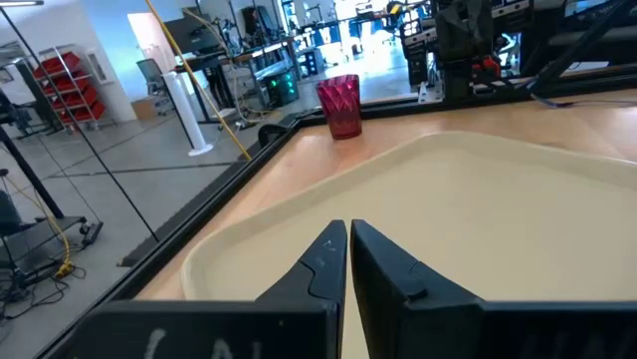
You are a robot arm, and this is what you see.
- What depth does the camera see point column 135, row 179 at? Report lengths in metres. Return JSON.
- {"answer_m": 3.447}
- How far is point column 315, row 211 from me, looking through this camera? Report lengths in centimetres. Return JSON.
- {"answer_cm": 43.8}
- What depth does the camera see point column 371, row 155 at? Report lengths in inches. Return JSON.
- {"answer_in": 22.2}
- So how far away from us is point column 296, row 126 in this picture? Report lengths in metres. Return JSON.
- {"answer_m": 0.776}
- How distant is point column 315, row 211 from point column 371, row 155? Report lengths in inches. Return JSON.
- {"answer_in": 7.1}
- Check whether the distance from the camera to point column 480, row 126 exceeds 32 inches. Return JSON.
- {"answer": false}
